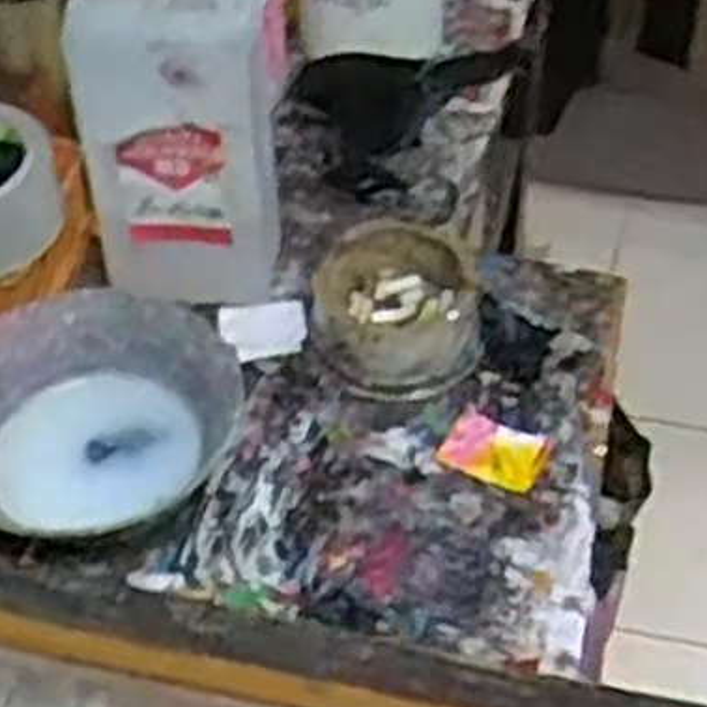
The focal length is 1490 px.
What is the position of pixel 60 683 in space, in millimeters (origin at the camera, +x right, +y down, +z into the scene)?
(-98, 110, 500)

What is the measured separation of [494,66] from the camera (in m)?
1.02

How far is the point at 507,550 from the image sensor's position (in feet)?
2.48

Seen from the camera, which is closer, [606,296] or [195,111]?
[195,111]

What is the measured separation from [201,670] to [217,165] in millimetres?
337

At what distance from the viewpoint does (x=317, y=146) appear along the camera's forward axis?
0.98 meters

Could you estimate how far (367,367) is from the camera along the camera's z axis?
815 millimetres

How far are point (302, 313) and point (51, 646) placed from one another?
34.9 centimetres

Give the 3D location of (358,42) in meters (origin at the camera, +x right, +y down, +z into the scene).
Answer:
(0.003, -0.212, 1.005)

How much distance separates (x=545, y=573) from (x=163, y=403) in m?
0.22

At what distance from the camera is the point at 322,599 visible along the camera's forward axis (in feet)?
2.45

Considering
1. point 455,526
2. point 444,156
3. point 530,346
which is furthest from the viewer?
point 444,156

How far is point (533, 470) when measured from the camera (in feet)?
2.60

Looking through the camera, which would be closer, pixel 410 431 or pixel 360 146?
pixel 410 431

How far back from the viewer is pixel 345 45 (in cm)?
101.1

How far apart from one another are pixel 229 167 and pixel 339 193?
162 mm

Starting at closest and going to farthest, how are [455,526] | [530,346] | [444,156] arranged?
[455,526]
[530,346]
[444,156]

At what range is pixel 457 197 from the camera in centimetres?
95.2

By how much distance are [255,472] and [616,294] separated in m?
0.25

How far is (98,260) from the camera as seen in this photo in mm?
888

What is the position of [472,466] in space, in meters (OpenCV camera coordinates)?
(0.064, 0.060, 0.796)

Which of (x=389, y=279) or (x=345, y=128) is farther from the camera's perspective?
(x=345, y=128)

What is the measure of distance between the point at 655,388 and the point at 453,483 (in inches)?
44.29
